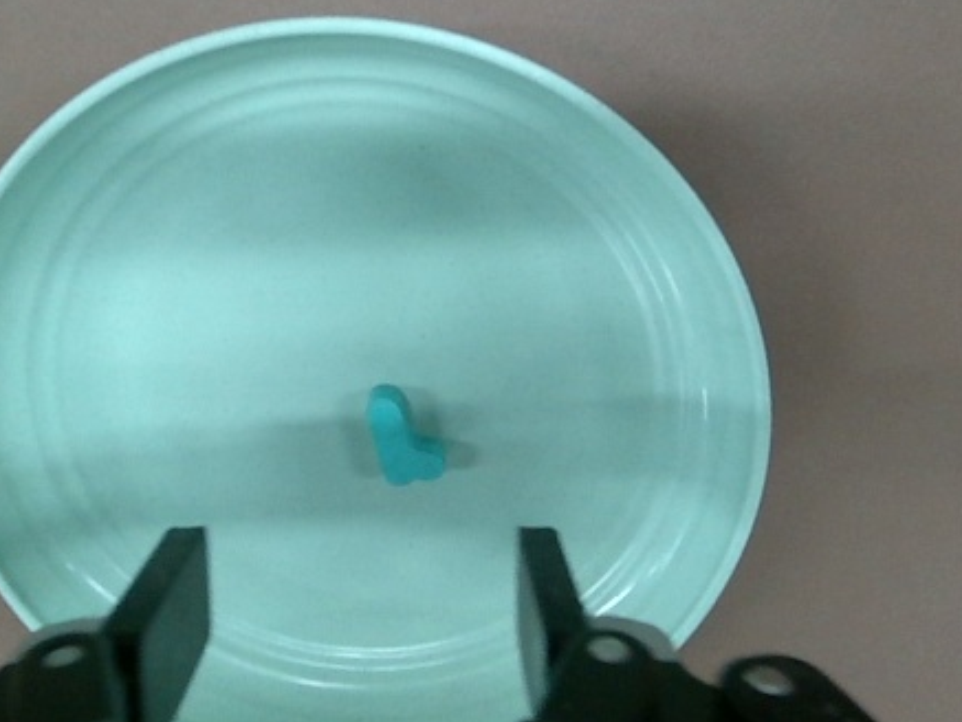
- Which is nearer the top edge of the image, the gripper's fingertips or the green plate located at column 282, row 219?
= The green plate located at column 282, row 219
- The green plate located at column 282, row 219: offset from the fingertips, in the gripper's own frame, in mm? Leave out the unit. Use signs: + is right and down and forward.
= [-22, -65, 49]
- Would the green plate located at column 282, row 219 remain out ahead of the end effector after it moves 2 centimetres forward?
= Yes
